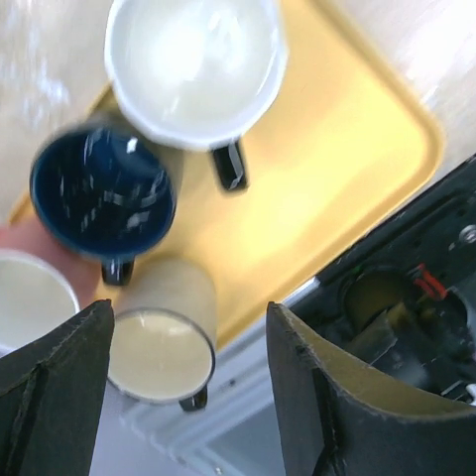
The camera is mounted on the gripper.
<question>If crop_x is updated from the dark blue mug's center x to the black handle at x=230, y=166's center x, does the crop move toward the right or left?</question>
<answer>right</answer>
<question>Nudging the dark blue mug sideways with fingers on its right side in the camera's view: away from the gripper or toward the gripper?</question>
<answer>away from the gripper</answer>
